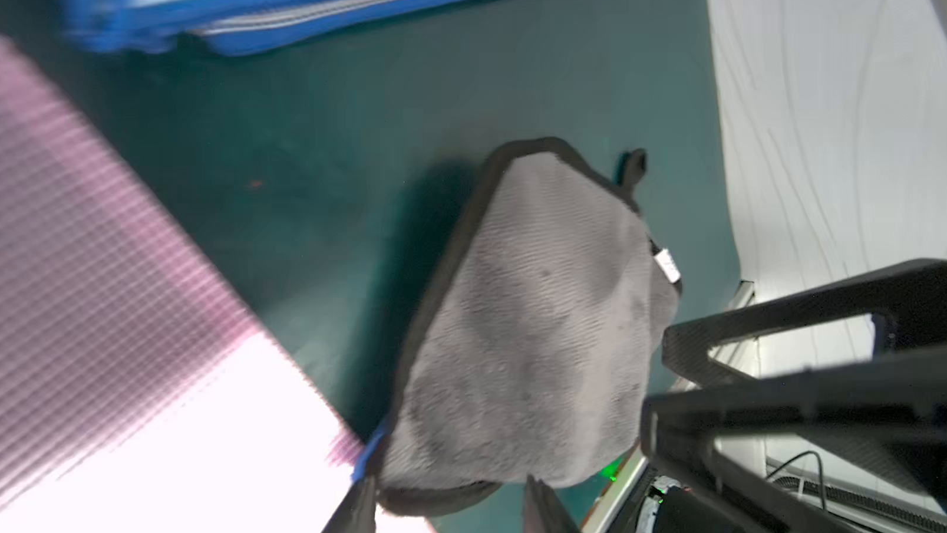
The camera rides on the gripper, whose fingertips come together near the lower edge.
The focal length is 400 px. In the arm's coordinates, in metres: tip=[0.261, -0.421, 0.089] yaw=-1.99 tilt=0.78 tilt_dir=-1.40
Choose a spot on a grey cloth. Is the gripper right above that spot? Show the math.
Grey cloth: at (521, 394)
Spot straight below the gripper: (333, 414)
Offset right in the image ≈ 0.066 m
Offset up in the image ≈ 0.003 m
Image right, in the arm's axes = (cos(yaw), sin(yaw)) = (cos(-1.99), sin(-1.99)) = (-0.407, -0.913)
Image up, in the arm's axes = (-sin(yaw), cos(yaw)) = (0.913, -0.407)
Move = offset right × image right + offset up × image up = 0.066 × (-0.407, -0.913) + 0.003 × (0.913, -0.407) = (-0.024, -0.061) m
Goal = tip + move = (0.261, -0.421) + (-0.024, -0.061) = (0.237, -0.482) m
Length of the move = √((-0.024)² + (-0.061)²) = 0.066 m
Lined up (within 0.02 m)? 0.066 ≥ 0.02, so no
